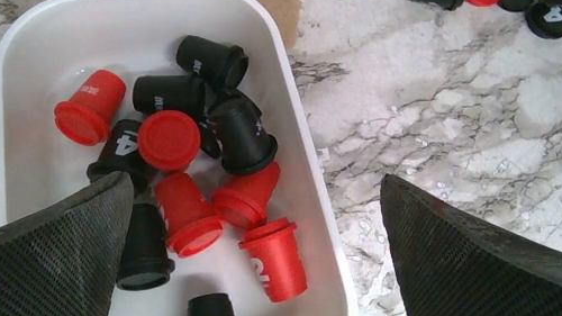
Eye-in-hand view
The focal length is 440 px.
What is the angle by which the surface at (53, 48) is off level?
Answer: 85 degrees.
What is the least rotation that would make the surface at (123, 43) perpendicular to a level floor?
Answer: 12 degrees.
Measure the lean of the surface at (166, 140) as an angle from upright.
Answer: 82 degrees.
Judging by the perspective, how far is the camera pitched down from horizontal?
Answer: 69 degrees.
